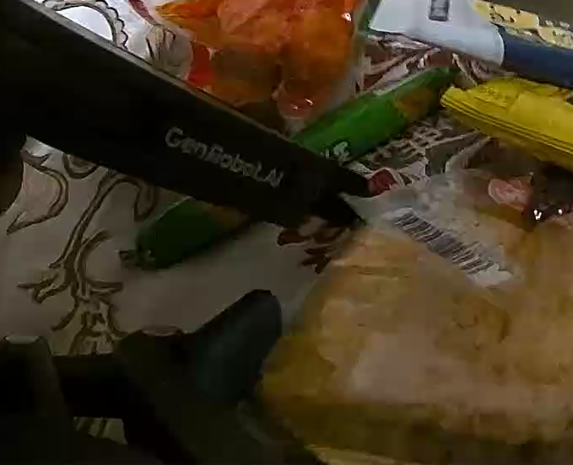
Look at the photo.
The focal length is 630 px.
Which is at less depth: the surface at [39, 382] or the surface at [176, 226]?
surface at [39, 382]
At what distance from the camera does the surface at [217, 229] appear, in centimeters?
21.6
What's the distance from my viewpoint to the surface at [504, 130], in centimeters?
16.2
How far apart, point to point, are the surface at [559, 200] and the surface at [315, 20], in centimeters?
11.8
Which is farther out, the surface at [559, 200] or the surface at [393, 75]?
surface at [393, 75]
Find the distance between the surface at [315, 20] and the camera. I need it in centimeters.
22.5
